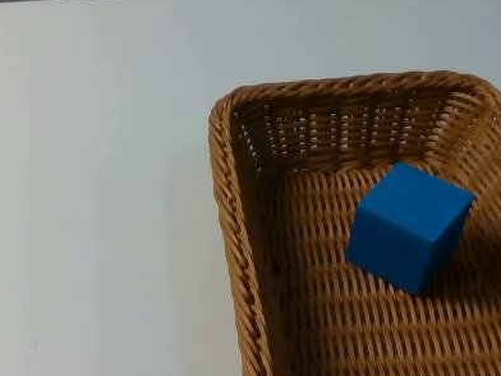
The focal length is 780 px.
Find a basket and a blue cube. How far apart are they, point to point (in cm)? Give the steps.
Basket: pixel (243, 301), depth ≈ 42.8 cm
Blue cube: pixel (409, 225), depth ≈ 45.9 cm
Gap in the image plane ≈ 10.8 cm
Depth gap = 45.9 − 42.8 = 3.1 cm
Straight-line distance = √(gap in the image plane² + depth gap²) = √(10.8² + 3.1²) = 11.2 cm
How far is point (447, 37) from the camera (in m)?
0.689
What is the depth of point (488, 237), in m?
0.511
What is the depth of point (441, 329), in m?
0.478
